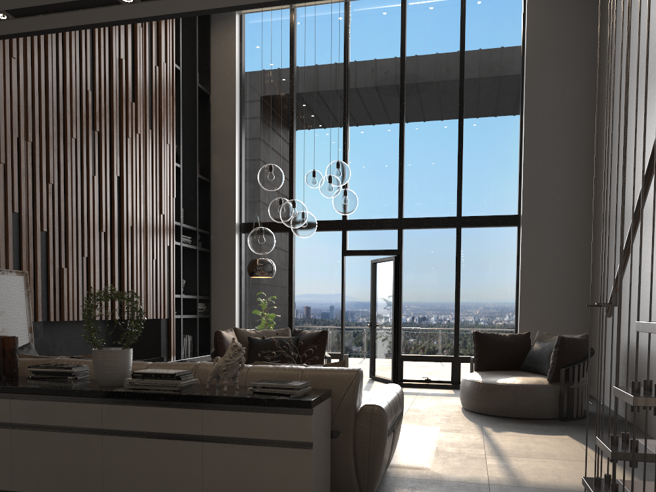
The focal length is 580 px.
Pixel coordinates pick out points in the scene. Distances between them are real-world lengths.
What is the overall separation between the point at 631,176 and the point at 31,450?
6.16 metres

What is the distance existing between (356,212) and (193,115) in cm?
284

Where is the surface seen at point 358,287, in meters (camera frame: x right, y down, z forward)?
(1.42, 1.92, 26.72)

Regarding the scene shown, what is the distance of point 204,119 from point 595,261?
6.19m

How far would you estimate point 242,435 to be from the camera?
2.75 meters

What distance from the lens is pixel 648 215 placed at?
5.64 m

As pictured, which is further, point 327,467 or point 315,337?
point 315,337

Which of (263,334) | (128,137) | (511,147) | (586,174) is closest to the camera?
(128,137)

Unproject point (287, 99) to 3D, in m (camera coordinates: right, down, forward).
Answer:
(-0.64, -2.27, 9.54)

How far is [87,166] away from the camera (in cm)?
616

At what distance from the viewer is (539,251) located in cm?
813

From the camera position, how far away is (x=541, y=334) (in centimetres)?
708

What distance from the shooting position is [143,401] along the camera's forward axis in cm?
289

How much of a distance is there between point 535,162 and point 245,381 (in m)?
6.36

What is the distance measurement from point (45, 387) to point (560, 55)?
7.83 meters

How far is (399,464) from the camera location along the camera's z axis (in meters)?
4.00

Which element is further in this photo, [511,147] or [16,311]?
[511,147]

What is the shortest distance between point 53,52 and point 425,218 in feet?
17.0

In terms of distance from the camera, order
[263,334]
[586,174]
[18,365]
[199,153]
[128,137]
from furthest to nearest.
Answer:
[199,153]
[586,174]
[263,334]
[128,137]
[18,365]

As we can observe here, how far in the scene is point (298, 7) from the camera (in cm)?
965

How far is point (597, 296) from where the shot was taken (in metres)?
7.61

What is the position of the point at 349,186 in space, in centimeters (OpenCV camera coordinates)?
(33, -89, 915)

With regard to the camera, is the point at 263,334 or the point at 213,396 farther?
the point at 263,334
